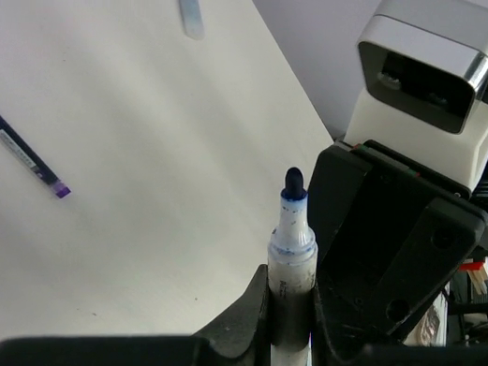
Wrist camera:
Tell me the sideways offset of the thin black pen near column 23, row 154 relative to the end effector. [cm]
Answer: 19.1 centimeters left.
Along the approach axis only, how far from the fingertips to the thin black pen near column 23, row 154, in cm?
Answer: 12.3 centimeters.
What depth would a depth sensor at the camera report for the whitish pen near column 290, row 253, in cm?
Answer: 10.2 centimeters.
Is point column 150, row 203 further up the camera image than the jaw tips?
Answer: Yes.
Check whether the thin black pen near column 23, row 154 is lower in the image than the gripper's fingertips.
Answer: No.
